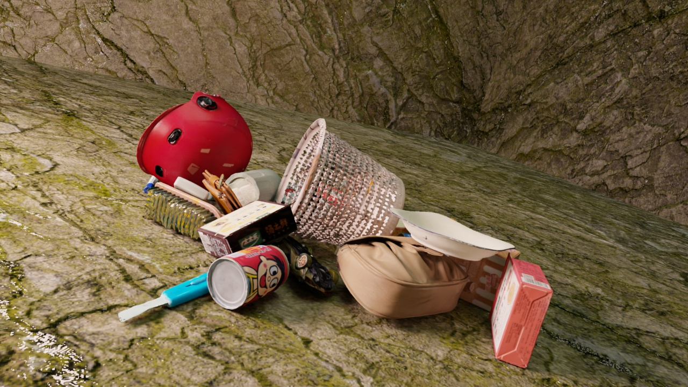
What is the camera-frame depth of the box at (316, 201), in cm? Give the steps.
Edges: (276, 200), (367, 194)
Actual span parallel to the image plane ≈ 20.4 cm
Span in the image = √((367 − 276)² + (200 − 194)²) = 91 px
Focal length ≈ 490 px
Distance = focal length × actual span / span in the image = 490 × 20.4 / 91 = 109.8 cm
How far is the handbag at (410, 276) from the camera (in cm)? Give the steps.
Edges: (340, 275), (467, 276)
Actual span parallel to the image plane ≈ 19.1 cm
Span in the image = √((467 − 340)² + (276 − 275)²) = 127 px
Distance = focal length × actual span / span in the image = 490 × 19.1 / 127 = 73.7 cm
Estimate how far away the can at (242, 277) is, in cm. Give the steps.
Edges: (209, 292), (286, 258)
Actual span parallel to the image plane ≈ 11.1 cm
Span in the image = √((286 − 209)² + (292 − 258)²) = 84 px
Distance = focal length × actual span / span in the image = 490 × 11.1 / 84 = 64.8 cm
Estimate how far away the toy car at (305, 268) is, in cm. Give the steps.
Edges: (277, 242), (332, 288)
Actual span parallel to the image plane ≈ 10.8 cm
Span in the image = √((332 − 277)² + (288 − 242)²) = 72 px
Distance = focal length × actual span / span in the image = 490 × 10.8 / 72 = 73.5 cm
